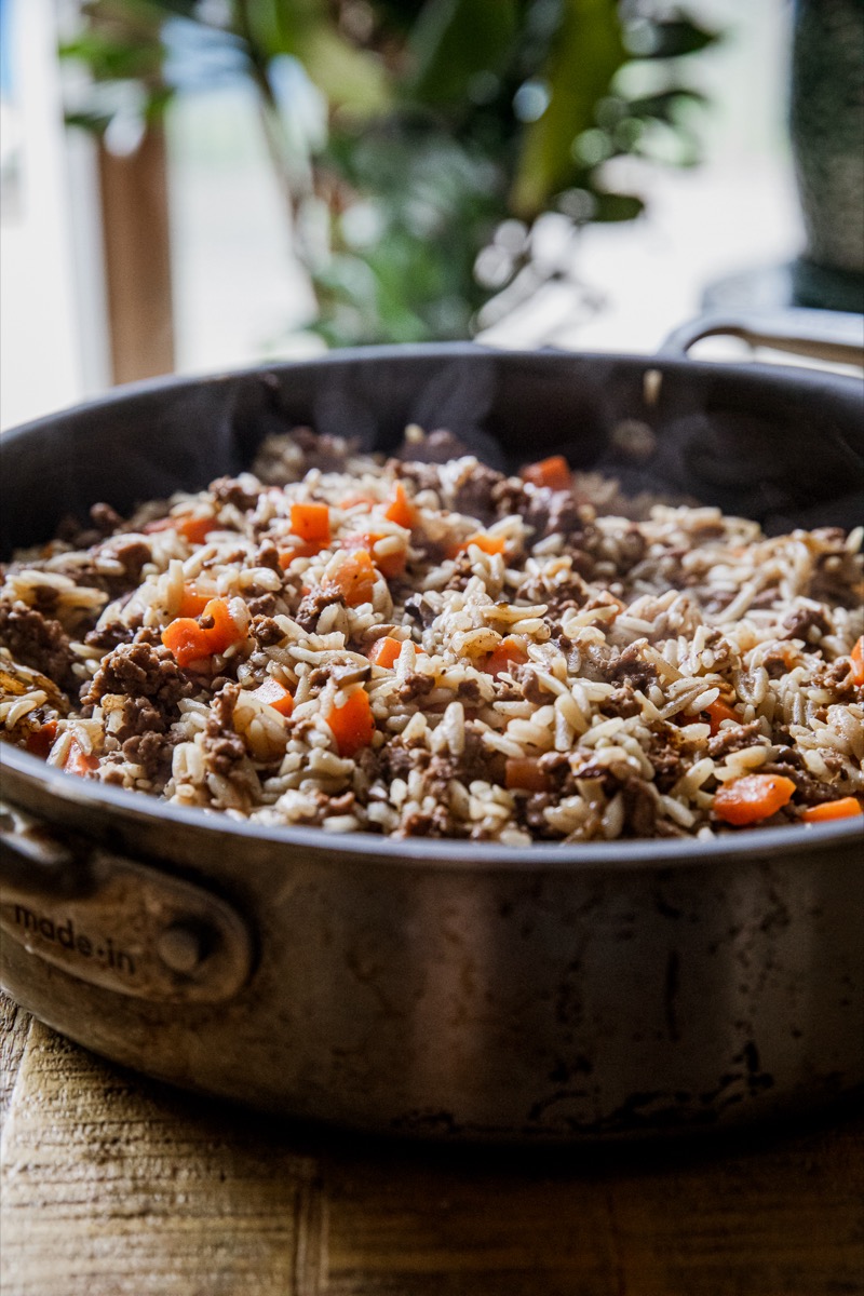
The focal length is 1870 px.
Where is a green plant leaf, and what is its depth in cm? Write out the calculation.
Location: (670, 38)
Edge pixels: (632, 40), (719, 37)
Apparent size = √((719 - 632)² + (40 - 37)²) = 87 px
Physical size ≈ 6.0 cm
Distance from the camera = focal length × physical size / apparent size = 1870 × 6.0 / 87 = 129.0 cm
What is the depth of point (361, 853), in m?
0.601
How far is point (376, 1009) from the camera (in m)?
0.624
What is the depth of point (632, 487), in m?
0.949
